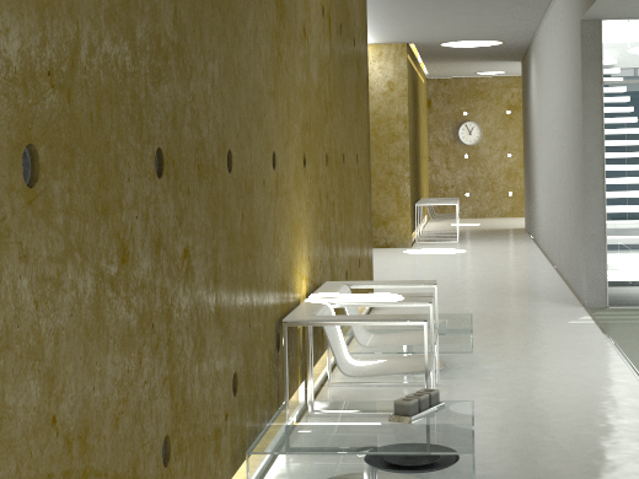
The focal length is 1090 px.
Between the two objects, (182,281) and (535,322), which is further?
(535,322)

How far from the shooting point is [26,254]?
2406mm

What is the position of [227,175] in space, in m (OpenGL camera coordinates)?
(-0.36, 0.26, -4.37)

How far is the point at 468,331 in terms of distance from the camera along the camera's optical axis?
7.18 meters

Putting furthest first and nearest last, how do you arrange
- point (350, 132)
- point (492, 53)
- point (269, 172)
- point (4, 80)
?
point (492, 53), point (350, 132), point (269, 172), point (4, 80)

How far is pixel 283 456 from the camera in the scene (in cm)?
476

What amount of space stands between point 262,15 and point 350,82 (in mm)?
3856

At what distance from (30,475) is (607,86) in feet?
27.8

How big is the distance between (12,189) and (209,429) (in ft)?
6.21

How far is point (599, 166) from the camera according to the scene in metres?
10.1

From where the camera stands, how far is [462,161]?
2515cm

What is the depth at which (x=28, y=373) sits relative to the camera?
2.42m

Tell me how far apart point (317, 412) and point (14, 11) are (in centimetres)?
305

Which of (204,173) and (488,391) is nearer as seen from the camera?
(204,173)

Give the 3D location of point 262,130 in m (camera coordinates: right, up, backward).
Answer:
(-0.27, 0.51, -5.10)

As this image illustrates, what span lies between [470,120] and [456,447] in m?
21.2

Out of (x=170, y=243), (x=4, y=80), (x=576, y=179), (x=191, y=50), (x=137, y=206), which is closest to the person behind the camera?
(x=4, y=80)

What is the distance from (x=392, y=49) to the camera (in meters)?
17.3

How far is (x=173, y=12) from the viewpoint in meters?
3.59

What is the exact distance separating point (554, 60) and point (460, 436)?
9.33 m

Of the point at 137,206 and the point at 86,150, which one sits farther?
the point at 137,206

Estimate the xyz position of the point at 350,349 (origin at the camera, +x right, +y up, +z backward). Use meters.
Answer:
(0.21, -0.73, -7.32)

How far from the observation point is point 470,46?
18.1m
